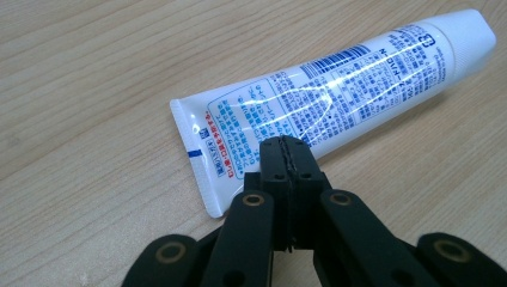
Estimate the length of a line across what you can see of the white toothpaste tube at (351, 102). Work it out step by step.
True size ≈ 15.9 cm
Opposite edges: (190, 160), (488, 53)
Apparent size = sqrt((488 - 190)^2 + (160 - 53)^2) = 317 px
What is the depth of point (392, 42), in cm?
12.5
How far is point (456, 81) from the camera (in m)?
0.13
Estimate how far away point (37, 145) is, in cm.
12.6
